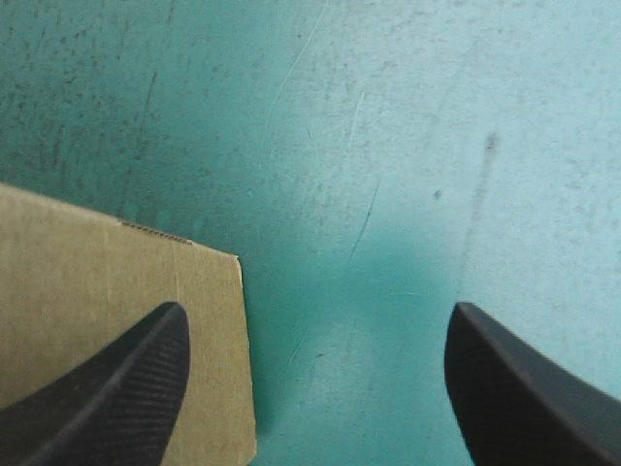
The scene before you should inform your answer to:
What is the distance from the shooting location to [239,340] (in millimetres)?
252

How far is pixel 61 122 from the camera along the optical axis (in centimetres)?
29.2

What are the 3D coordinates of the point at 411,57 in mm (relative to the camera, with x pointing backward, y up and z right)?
(-258, 82, 55)

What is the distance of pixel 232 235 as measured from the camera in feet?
0.892

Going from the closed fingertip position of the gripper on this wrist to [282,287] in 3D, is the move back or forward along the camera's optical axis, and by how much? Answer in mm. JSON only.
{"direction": "forward", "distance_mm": 143}

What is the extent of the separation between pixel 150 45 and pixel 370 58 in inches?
5.08

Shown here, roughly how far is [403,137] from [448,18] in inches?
2.61

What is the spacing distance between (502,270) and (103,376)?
0.691 ft

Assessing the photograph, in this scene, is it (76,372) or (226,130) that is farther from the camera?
(226,130)

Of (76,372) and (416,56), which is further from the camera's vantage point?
(416,56)

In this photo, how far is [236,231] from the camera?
27.1 centimetres

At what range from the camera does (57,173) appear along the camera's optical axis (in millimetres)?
291

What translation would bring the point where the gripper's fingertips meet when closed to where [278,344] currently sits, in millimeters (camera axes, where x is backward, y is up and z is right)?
(-142, -41, -18)

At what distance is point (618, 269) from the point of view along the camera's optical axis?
0.237 m

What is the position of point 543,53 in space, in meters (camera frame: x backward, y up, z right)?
(-0.247, 0.080, 0.119)

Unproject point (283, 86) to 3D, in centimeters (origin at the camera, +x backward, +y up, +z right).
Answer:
(-27.0, 6.9, -1.5)

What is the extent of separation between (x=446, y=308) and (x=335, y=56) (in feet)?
0.485

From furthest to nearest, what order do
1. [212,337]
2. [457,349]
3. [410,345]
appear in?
[410,345], [212,337], [457,349]

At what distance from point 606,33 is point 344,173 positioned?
148 mm

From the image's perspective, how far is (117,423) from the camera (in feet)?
0.272

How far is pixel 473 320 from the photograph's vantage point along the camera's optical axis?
0.350 feet

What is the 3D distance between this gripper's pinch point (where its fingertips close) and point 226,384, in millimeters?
116

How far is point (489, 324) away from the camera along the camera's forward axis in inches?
4.14

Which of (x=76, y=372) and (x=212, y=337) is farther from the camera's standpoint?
(x=212, y=337)

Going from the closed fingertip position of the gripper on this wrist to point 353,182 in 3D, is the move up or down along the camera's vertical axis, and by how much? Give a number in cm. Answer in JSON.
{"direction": "up", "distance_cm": 4.8}

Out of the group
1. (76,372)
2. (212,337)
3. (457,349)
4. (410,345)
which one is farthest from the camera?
(410,345)
